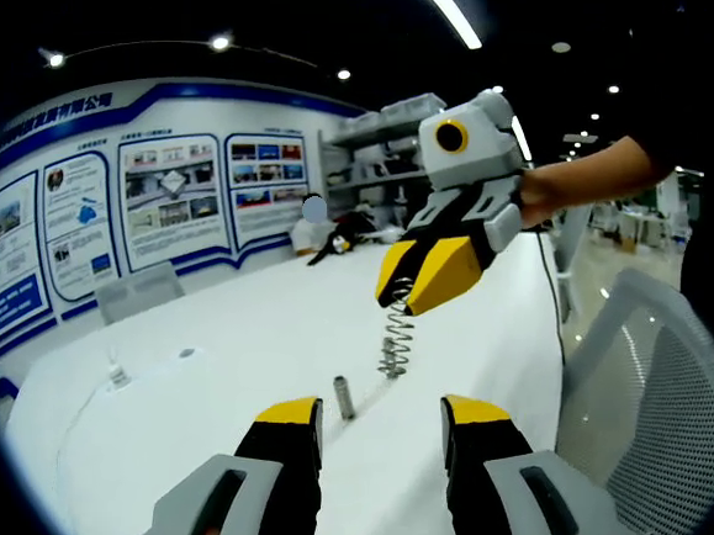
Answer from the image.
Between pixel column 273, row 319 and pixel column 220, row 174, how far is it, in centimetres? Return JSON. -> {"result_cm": 201.6}
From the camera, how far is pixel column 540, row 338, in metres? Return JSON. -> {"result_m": 0.334}
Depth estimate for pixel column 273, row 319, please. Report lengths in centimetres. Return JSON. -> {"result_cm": 57.5}
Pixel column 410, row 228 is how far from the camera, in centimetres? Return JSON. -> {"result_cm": 18.6}
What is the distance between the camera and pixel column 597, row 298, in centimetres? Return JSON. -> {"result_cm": 183.1}
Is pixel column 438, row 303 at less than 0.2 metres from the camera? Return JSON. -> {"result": true}
